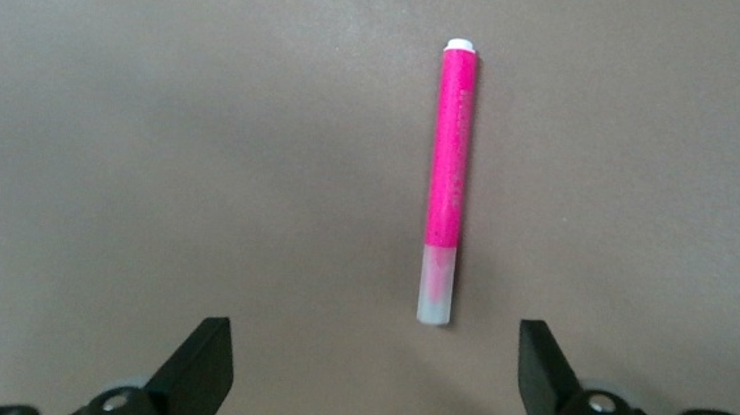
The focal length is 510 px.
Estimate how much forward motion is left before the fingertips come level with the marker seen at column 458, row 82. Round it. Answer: 3 in in the pointing direction.
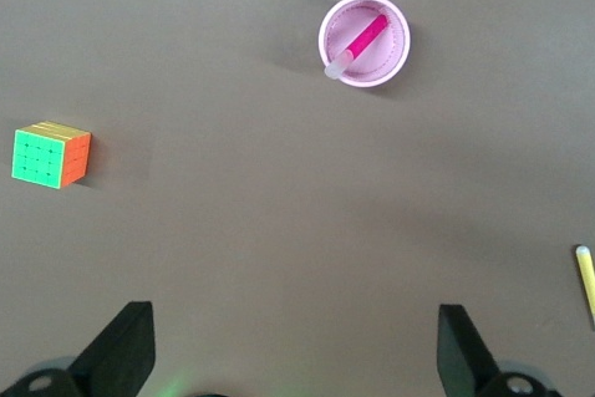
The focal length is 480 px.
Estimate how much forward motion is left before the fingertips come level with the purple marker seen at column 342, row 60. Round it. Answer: 13 in in the pointing direction.
